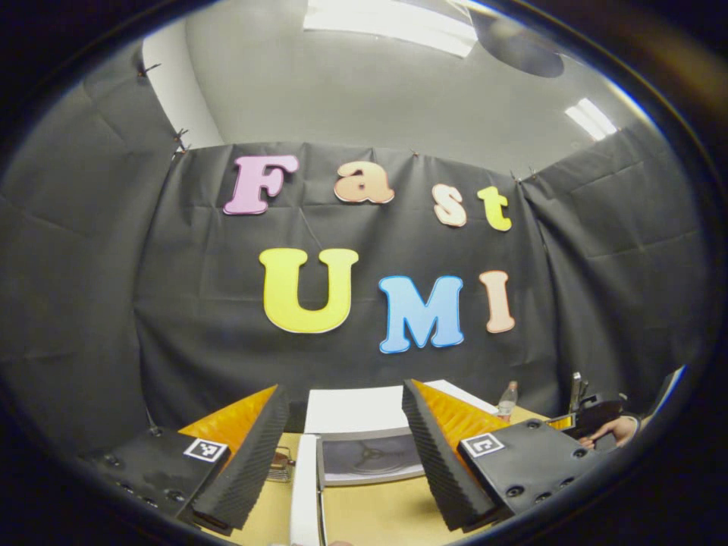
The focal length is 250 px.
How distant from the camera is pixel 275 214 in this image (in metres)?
0.880

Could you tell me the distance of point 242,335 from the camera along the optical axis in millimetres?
714

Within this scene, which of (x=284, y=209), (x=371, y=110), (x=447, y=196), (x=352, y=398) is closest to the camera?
(x=352, y=398)

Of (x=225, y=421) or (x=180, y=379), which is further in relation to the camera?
(x=180, y=379)

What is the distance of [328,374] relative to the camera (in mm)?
764

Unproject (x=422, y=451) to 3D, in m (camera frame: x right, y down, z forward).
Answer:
(0.032, 0.097, 0.084)

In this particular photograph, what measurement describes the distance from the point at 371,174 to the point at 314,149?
1.025 ft

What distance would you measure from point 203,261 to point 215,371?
0.454 meters

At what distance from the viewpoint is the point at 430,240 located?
3.213 ft

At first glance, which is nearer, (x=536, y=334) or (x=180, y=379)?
(x=180, y=379)

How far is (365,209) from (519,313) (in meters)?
0.915

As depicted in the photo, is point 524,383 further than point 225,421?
Yes

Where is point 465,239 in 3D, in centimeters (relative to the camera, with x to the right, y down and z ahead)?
(47.0, -17.6, 103.8)

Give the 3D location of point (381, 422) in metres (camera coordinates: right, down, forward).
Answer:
(0.045, 0.354, 0.421)

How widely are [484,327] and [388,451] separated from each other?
70.9 cm

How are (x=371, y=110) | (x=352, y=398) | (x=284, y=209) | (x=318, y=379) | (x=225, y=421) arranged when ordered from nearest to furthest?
(x=225, y=421) < (x=352, y=398) < (x=318, y=379) < (x=284, y=209) < (x=371, y=110)

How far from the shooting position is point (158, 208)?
2.298 ft

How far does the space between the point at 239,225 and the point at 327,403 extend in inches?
30.14

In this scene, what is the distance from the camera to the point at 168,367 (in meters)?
0.586

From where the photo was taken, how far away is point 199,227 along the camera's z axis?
77.1 centimetres

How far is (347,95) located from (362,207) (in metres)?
1.617

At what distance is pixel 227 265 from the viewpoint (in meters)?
0.770

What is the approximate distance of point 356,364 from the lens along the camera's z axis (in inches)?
31.58
